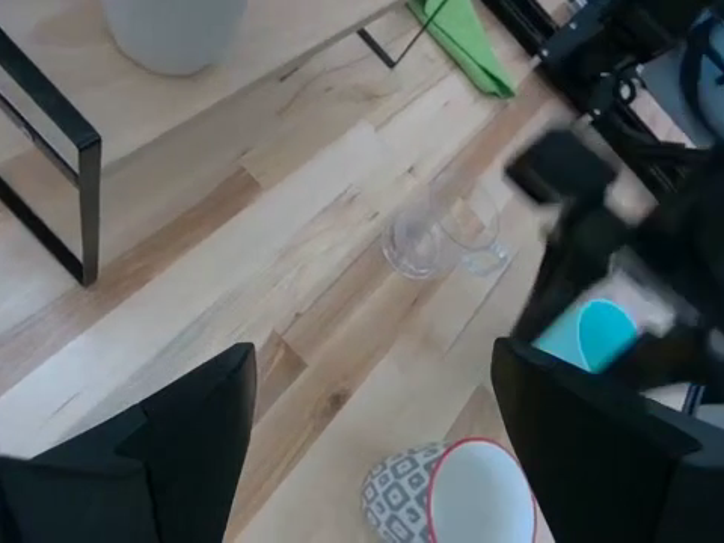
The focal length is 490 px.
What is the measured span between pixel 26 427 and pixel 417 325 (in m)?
0.316

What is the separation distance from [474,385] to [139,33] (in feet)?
1.277

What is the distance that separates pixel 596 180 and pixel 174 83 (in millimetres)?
215

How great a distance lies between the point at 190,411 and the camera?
7.0cm

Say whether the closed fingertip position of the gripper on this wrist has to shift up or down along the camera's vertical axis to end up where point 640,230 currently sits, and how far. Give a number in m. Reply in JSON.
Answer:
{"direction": "up", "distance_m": 0.040}

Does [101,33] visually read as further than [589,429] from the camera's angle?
Yes

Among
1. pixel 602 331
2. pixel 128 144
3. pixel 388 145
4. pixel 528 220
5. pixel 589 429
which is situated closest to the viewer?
pixel 589 429

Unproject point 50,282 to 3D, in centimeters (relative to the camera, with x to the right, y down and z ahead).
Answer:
(-21.7, 0.8, 32.3)

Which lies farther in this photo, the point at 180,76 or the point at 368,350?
the point at 368,350

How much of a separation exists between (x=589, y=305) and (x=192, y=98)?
369 mm

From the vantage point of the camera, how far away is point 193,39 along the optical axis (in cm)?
23.5

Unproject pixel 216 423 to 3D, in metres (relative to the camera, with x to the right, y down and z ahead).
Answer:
(-0.024, 0.025, 0.078)

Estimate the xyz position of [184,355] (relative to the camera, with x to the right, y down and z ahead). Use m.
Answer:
(-0.131, 0.062, 0.351)

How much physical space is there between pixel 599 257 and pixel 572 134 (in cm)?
5.9

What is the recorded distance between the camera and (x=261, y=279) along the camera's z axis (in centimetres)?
40.1

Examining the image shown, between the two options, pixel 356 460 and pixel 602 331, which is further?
pixel 602 331

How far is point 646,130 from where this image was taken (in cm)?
74.8

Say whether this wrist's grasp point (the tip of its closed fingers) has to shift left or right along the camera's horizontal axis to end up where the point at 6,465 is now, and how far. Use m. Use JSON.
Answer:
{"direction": "left", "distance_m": 0.029}

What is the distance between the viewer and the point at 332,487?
37.1 centimetres

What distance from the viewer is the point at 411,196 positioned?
512 millimetres

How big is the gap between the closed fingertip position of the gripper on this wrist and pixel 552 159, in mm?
166

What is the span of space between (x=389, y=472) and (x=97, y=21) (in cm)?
33.8

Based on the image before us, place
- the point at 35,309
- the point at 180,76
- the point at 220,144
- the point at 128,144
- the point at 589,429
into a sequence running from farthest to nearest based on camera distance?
the point at 220,144 → the point at 35,309 → the point at 180,76 → the point at 128,144 → the point at 589,429

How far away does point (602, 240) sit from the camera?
0.240 metres

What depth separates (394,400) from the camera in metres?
0.422

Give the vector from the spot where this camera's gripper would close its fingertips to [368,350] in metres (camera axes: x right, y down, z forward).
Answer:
(0.003, 0.049, 0.316)

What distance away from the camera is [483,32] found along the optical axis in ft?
2.089
